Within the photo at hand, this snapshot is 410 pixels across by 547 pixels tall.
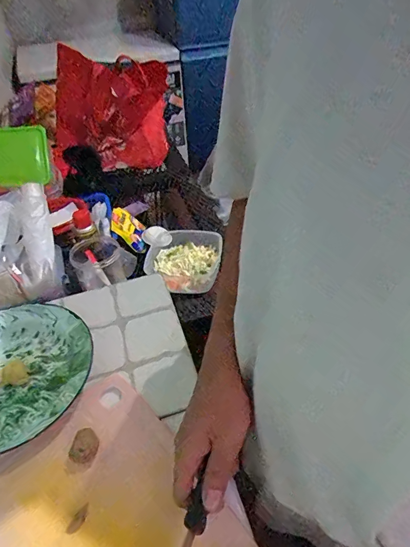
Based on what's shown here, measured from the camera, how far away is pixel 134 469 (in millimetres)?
408

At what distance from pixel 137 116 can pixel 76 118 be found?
0.225 metres

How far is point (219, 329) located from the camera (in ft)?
1.291

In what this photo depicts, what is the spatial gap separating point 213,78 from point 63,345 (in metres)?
1.945

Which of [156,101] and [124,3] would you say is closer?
[156,101]

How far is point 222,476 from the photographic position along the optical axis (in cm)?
33.9

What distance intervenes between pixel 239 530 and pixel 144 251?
2.271 ft

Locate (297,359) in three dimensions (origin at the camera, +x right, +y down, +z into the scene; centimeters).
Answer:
(7.1, 6.6, 28.3)

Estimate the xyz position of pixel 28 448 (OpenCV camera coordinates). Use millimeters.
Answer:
(-200, 198, 419)

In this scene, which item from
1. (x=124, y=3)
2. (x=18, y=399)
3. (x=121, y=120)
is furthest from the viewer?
(x=124, y=3)

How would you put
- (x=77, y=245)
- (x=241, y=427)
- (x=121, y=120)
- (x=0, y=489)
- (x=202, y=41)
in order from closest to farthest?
(x=241, y=427) → (x=0, y=489) → (x=77, y=245) → (x=121, y=120) → (x=202, y=41)

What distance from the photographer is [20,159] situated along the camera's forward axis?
42.12 inches

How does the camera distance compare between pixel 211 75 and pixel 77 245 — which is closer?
pixel 77 245

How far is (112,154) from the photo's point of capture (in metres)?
1.149

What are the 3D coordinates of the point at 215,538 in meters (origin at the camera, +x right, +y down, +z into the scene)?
(0.010, 0.247, 0.345)

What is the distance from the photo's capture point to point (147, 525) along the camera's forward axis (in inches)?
14.40

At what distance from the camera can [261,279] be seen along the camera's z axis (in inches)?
12.08

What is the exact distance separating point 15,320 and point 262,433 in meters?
0.386

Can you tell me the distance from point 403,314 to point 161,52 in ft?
6.396

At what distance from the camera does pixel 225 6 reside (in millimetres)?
1802

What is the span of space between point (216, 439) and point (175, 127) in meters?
2.043

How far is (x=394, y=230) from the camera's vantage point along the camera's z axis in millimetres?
223

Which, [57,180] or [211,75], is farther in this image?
[211,75]
